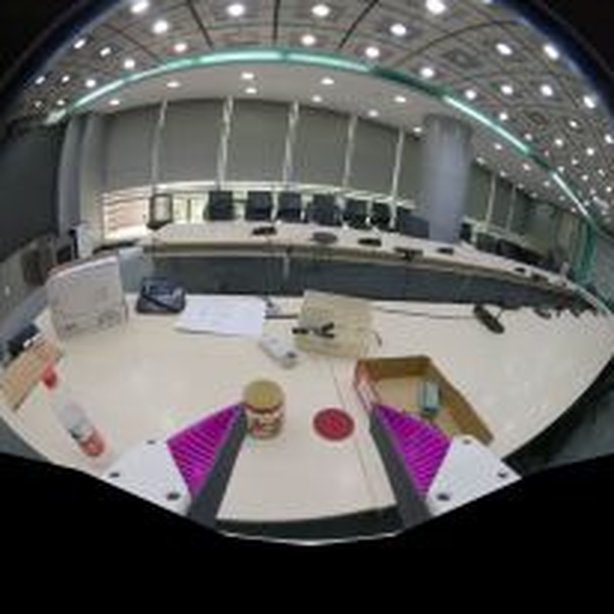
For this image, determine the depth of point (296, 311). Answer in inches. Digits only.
38.2
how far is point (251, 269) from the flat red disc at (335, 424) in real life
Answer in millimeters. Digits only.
1743
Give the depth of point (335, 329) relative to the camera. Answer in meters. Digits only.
0.761
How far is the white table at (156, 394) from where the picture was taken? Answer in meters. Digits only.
0.526
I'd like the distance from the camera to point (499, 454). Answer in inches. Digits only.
16.2
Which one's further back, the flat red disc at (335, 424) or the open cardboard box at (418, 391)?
open cardboard box
